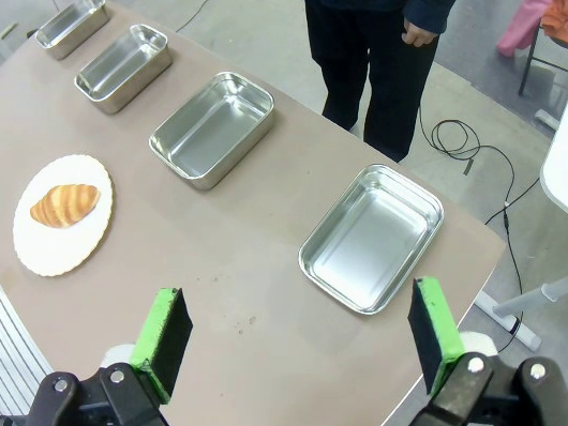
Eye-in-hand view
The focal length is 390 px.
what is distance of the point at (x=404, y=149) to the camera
approx. 1376 millimeters
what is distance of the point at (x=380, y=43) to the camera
approx. 912 millimeters
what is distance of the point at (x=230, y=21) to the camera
approx. 2044 millimeters
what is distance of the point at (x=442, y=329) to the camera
approx. 104 millimeters
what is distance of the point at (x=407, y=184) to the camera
approx. 502 millimeters
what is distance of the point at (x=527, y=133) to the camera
approx. 1566 millimeters
